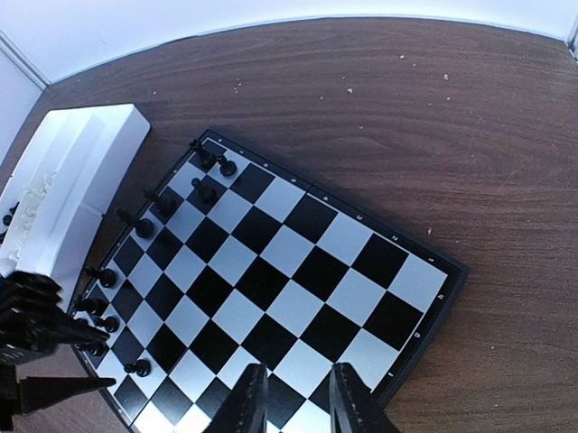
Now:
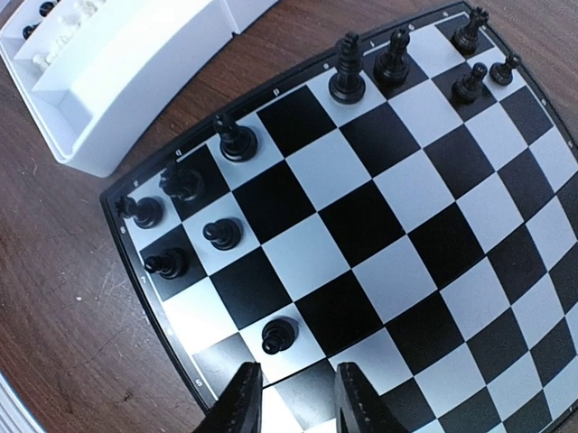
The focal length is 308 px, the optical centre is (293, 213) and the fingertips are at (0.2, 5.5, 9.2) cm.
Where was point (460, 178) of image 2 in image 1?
[208, 249]
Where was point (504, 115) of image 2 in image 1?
[233, 195]
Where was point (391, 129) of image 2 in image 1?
[168, 241]
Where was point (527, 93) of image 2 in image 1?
[252, 167]
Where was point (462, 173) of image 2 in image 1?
[209, 246]
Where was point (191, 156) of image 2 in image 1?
[93, 291]
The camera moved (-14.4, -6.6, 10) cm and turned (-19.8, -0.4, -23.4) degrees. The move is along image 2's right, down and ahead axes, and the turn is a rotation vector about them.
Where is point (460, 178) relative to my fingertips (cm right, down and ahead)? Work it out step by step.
In image 1: (208, 249)
Lens distortion: too large to triangulate
Depth by eye ~ 14.1 cm
Right of the camera ~ 8.5 cm
Down from the camera ~ -1.8 cm
Offset = (right, down, depth) - fingertips = (8.5, -1.8, 14.1) - (0.2, 5.5, 9.2) = (8.3, -7.3, 4.9) cm
Would the fingertips close on that exact spot? no
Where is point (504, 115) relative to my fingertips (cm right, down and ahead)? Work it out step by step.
In image 1: (233, 195)
Lens distortion: too large to triangulate
Depth by eye ~ 14.2 cm
Right of the camera ~ 12.2 cm
Down from the camera ~ -5.7 cm
Offset = (right, down, depth) - fingertips = (12.2, -5.7, 14.2) - (0.2, 5.5, 9.2) = (12.0, -11.2, 5.0) cm
Would the fingertips close on that exact spot? no
